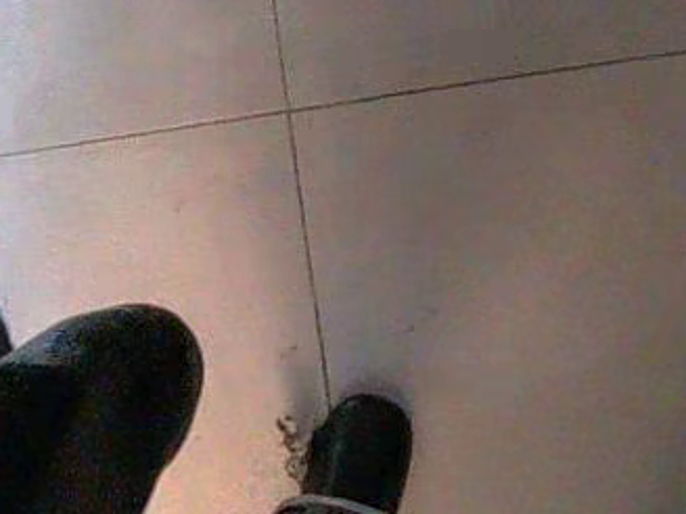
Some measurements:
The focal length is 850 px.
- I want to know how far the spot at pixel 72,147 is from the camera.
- 0.637 m
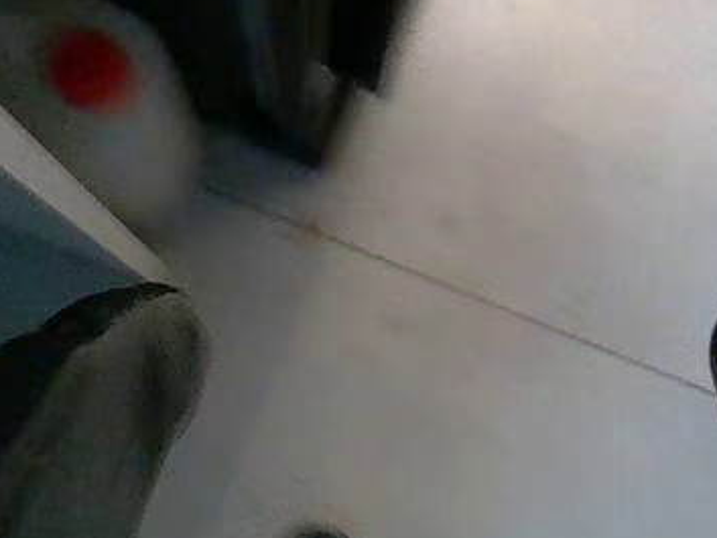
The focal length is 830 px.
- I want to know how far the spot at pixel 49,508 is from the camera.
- 0.068 m
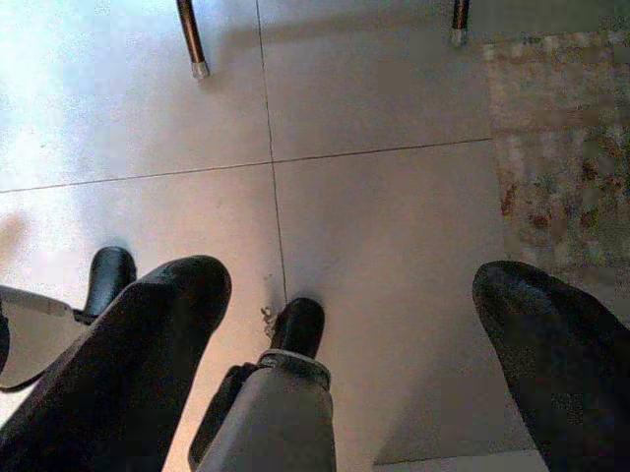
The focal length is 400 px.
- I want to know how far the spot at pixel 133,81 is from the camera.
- 0.622 m
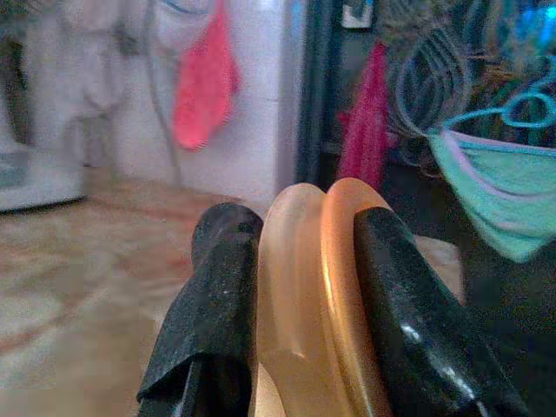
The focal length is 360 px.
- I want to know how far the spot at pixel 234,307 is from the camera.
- 0.061 m
